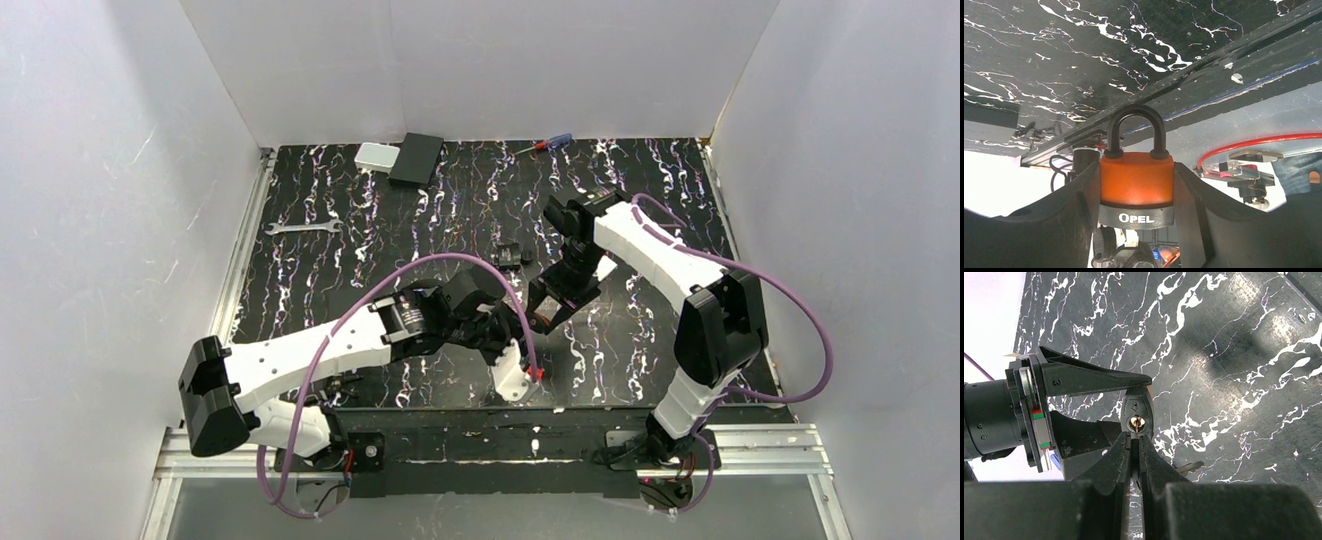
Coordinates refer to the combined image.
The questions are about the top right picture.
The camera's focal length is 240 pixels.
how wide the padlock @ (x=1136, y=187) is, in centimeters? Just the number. 4.2
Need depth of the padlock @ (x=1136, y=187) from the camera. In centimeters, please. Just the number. 13.4
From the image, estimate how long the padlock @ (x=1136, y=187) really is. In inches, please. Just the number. 2.8
